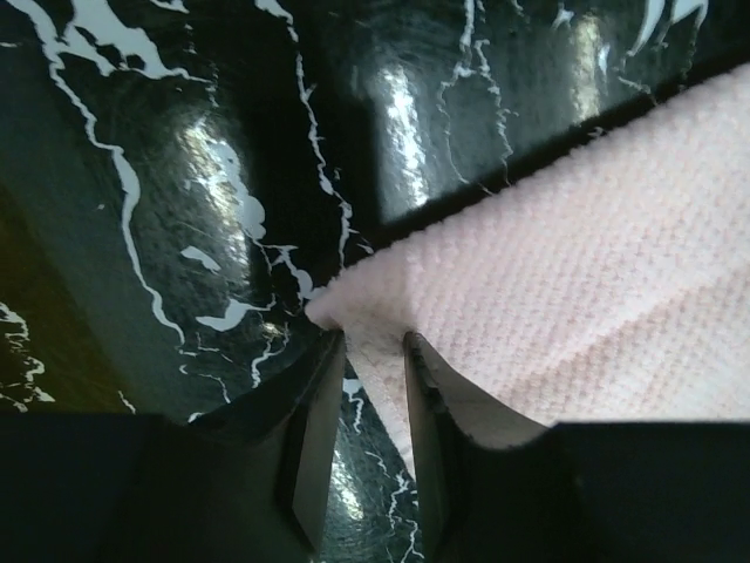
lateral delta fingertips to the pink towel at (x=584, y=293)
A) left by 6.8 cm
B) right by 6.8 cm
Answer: B) right by 6.8 cm
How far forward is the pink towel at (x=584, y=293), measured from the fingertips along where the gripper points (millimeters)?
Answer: 11 mm.
